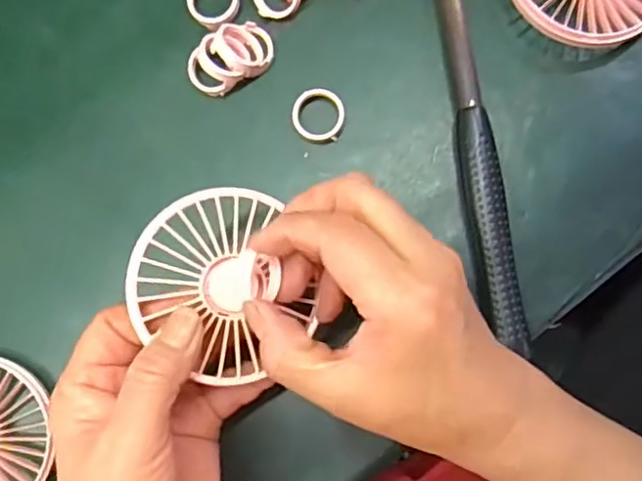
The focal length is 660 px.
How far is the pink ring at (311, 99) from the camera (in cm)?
35.3
